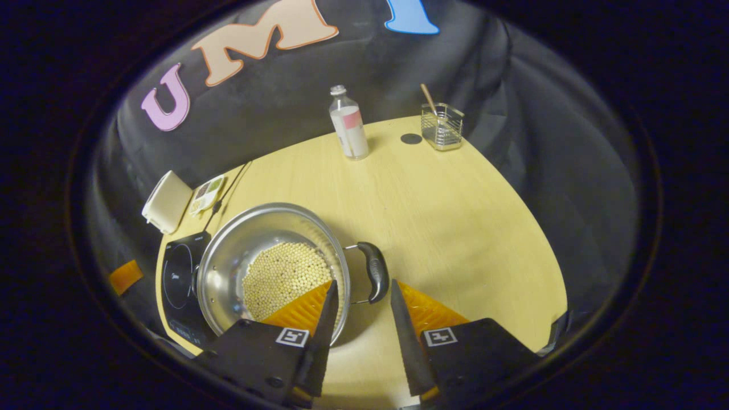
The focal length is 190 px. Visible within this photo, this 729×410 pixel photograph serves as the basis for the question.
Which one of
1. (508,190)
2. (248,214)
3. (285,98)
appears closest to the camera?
(248,214)

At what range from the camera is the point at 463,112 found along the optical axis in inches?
19.91

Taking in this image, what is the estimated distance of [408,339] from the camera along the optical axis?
0.07 meters

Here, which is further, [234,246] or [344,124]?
[344,124]

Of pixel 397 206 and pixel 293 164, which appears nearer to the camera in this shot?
pixel 397 206

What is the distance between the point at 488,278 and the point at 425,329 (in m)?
0.22

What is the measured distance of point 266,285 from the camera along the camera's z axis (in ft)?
0.84

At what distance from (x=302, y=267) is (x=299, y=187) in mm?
208

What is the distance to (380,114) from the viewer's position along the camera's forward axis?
1.622 feet

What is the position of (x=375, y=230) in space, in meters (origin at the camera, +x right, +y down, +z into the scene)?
(0.016, 0.039, 0.298)

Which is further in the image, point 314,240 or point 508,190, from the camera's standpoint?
point 508,190

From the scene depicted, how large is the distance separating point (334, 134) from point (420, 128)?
0.26 meters

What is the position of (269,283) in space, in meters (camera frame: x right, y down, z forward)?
(-0.165, 0.144, 0.258)

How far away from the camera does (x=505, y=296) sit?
18.8 cm

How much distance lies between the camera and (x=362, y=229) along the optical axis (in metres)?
0.30

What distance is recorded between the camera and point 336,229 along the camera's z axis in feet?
1.02

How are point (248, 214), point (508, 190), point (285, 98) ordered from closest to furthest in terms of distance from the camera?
point (248, 214), point (508, 190), point (285, 98)

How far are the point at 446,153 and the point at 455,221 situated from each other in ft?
0.70

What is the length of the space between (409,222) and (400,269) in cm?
9.1

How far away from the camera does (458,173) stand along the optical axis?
34.9cm

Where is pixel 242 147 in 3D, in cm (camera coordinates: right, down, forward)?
(-39.7, -22.8, 46.0)

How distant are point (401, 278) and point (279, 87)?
1.830 ft

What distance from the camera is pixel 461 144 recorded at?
40.4 centimetres
